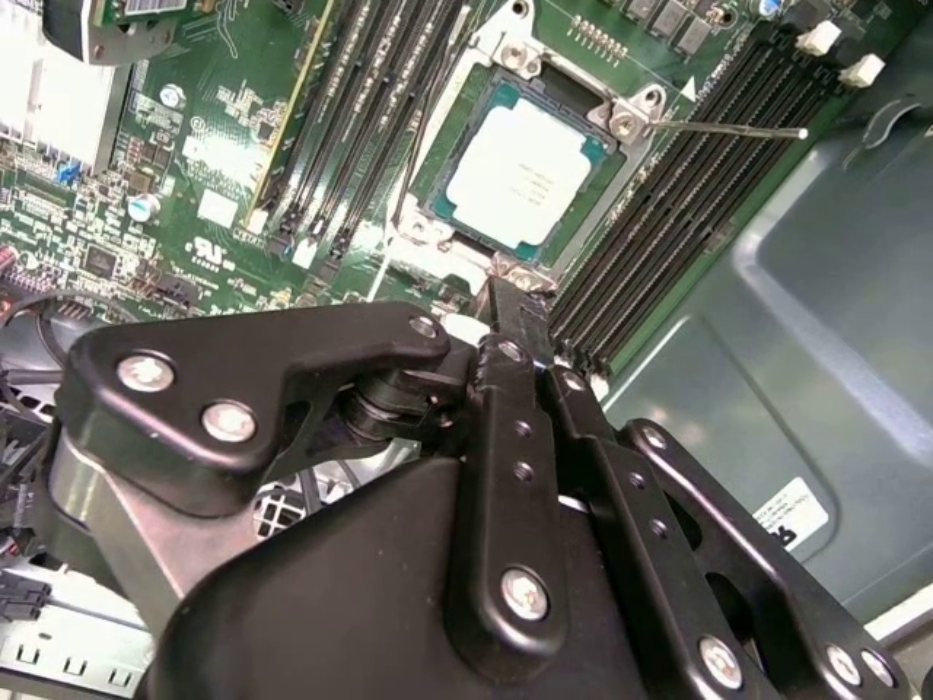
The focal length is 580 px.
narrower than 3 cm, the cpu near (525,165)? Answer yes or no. no
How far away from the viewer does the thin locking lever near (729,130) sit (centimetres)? 16.3
